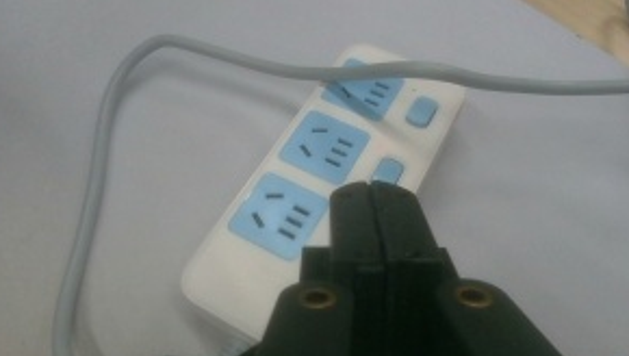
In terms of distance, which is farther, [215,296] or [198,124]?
[198,124]

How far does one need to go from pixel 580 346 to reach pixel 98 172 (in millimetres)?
250

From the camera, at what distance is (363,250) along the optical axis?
0.276 ft

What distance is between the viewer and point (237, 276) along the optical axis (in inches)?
7.62

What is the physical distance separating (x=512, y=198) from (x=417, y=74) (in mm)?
91

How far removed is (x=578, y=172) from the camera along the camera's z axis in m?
0.25

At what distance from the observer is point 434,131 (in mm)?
232

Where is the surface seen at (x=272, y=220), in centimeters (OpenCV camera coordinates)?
(-1.8, 1.9, 20.6)

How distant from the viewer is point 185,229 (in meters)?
0.24

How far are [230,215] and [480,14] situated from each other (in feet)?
0.73

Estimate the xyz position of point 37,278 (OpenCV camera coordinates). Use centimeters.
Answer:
(-13.0, 4.8, 22.4)

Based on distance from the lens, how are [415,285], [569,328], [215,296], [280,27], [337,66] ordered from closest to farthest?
[415,285] → [215,296] → [569,328] → [337,66] → [280,27]

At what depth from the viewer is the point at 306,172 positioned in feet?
0.72

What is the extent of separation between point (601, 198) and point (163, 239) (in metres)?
0.23

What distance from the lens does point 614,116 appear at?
0.27 metres

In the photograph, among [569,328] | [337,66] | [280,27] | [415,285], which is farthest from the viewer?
[280,27]

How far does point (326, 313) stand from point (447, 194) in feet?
0.63

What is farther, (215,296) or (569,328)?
(569,328)

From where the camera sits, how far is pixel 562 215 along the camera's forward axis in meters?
0.24

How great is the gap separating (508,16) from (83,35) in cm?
28.0

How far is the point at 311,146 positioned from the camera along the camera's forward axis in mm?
227

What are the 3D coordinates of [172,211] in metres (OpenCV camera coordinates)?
(-0.072, 0.017, 0.241)

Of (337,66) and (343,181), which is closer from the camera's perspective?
(343,181)
